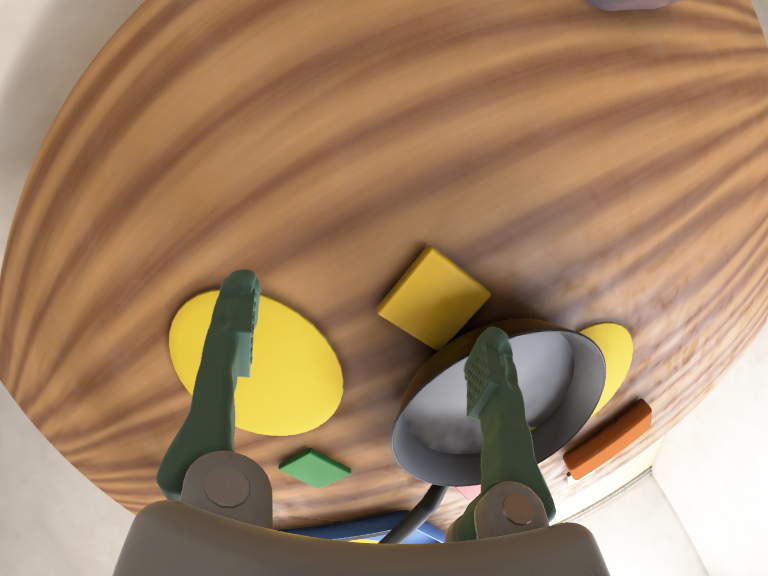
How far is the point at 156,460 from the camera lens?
0.27m

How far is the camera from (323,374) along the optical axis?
20.1 cm

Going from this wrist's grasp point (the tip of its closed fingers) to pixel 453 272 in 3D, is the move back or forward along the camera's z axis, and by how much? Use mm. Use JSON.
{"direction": "forward", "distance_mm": 36}

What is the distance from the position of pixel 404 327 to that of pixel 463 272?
5.0cm

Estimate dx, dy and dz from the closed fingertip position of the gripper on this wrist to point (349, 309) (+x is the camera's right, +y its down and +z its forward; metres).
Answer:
(-0.015, -0.004, 0.052)

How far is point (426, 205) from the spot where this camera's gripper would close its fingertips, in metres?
0.07

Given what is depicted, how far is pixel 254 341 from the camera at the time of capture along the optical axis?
18.8 centimetres

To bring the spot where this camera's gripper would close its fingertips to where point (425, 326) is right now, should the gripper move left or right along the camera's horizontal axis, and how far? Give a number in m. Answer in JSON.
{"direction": "right", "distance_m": 0.032}

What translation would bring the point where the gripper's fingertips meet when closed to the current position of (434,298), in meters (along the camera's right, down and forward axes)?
(0.037, -0.011, 0.043)

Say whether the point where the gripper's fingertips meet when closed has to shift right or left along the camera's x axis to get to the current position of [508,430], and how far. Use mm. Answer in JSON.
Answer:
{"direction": "right", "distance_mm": 46}

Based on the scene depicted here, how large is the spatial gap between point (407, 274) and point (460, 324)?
0.161 feet

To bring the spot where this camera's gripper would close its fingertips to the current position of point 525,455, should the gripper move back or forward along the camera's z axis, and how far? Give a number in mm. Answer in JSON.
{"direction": "back", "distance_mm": 62}

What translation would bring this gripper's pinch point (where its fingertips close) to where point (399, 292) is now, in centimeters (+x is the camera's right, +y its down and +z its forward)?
(1.5, -1.5, 4.0)

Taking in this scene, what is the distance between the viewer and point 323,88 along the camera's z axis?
0.432 feet

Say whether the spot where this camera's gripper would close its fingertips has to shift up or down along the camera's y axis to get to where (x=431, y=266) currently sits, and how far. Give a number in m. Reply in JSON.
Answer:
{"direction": "up", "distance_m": 0.030}

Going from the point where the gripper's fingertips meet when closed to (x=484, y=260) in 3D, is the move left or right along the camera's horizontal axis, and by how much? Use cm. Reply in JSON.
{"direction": "right", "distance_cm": 6.8}

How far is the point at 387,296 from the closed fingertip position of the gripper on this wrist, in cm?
4.7

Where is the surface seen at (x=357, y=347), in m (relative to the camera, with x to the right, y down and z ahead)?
(-0.018, 0.040, 0.199)

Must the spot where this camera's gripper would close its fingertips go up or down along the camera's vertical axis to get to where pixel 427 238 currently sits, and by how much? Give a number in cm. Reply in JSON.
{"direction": "up", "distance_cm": 4.6}

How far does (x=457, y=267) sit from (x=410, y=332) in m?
0.05
